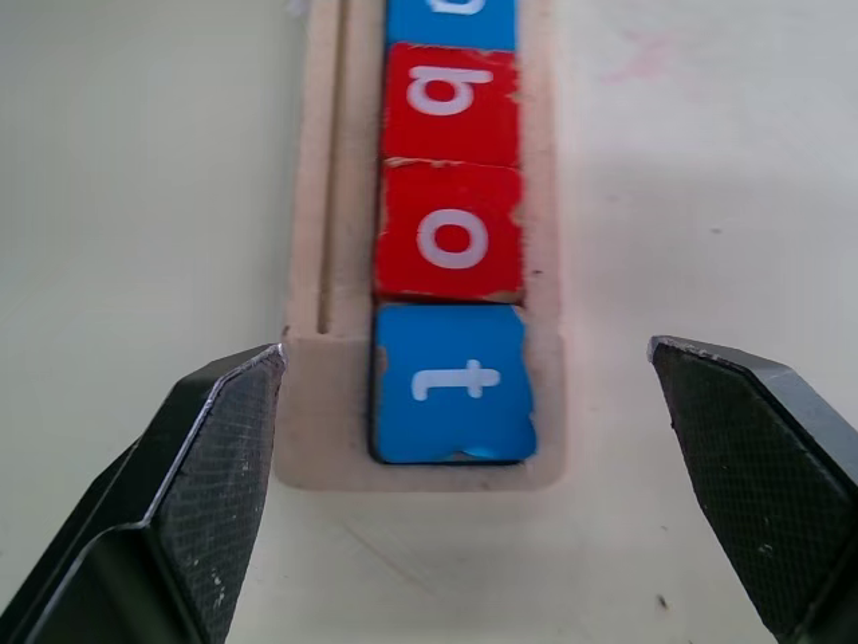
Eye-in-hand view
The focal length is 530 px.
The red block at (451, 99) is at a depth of 4.7 in.
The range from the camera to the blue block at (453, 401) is 4.1 in.
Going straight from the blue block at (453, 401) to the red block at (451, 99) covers 2.7 in.
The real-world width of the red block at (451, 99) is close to 1.2 in.
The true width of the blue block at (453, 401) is 1.2 in.
